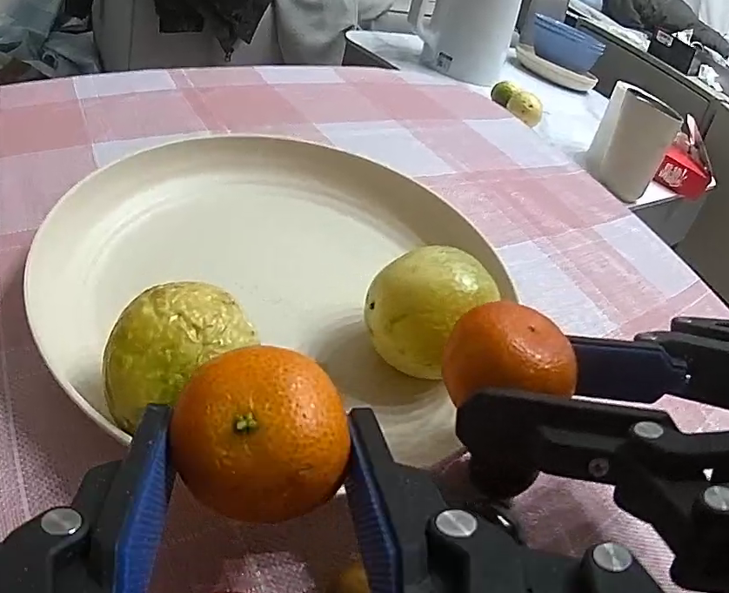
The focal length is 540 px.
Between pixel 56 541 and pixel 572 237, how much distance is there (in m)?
0.400

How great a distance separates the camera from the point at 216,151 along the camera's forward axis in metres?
0.309

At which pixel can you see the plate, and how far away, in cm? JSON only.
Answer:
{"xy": [274, 205], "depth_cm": 31.1}

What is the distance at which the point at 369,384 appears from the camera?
23.6cm

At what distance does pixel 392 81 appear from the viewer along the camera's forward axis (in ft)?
1.825

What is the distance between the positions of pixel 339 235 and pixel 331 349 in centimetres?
8.5

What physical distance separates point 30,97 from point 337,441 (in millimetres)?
418

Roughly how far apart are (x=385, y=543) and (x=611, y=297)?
0.321m

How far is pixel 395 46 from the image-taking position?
106.8 cm

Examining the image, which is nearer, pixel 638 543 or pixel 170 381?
pixel 170 381

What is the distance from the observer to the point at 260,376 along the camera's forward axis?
0.110 meters

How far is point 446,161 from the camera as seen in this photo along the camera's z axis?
1.421 ft

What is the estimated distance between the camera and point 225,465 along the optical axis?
10.2 cm

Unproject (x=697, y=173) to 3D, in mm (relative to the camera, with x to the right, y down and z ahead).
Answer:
(637, -217, 847)

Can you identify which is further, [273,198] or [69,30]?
[69,30]

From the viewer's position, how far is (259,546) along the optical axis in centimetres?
17.1

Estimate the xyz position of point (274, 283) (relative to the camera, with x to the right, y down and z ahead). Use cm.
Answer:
(-4.5, -0.7, 26.5)
